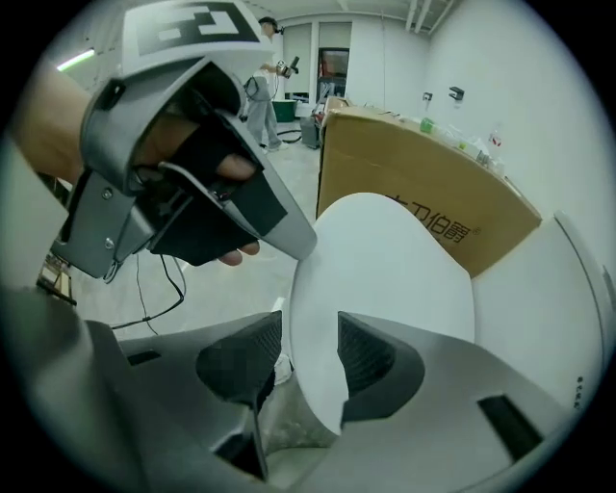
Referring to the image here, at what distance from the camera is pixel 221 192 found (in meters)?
0.07

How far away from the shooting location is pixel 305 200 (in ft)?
3.50

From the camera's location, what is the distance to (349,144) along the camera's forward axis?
13.74 inches

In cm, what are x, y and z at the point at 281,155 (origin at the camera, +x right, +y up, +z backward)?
(-31.3, 104.9, -156.4)

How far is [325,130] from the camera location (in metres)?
0.34

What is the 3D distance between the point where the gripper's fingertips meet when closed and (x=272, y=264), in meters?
0.66

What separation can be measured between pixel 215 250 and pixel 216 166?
0.217 feet

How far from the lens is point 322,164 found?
43.2 cm

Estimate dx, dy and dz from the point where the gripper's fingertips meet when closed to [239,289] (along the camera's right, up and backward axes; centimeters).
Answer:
(-32.9, -17.0, -55.0)

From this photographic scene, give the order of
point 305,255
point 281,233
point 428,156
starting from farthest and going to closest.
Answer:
point 428,156
point 305,255
point 281,233

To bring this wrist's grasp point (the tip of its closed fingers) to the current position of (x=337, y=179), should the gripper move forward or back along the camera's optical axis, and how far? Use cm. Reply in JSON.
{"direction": "forward", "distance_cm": 34.3}

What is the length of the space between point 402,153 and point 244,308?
0.81m

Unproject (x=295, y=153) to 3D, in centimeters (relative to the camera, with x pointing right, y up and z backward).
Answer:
(-15.6, 108.9, -159.2)

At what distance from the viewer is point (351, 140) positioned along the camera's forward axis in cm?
33.6

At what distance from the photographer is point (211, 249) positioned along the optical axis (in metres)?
0.10

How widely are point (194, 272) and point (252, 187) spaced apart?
87.9 centimetres

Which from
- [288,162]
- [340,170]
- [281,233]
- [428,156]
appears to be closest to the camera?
[281,233]

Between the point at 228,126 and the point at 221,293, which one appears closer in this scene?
the point at 228,126

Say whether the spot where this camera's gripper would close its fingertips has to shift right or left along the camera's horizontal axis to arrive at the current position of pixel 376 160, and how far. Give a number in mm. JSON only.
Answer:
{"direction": "right", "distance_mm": 198}

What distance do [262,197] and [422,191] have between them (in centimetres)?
46.8

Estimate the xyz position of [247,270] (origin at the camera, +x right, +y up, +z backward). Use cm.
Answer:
(-31.2, -13.7, -71.9)

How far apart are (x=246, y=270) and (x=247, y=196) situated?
28.35 inches

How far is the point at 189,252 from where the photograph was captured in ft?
0.33

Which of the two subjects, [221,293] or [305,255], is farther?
[221,293]

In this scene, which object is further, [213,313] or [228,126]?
[213,313]

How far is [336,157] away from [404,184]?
21.7 cm

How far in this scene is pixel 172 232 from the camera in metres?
0.09
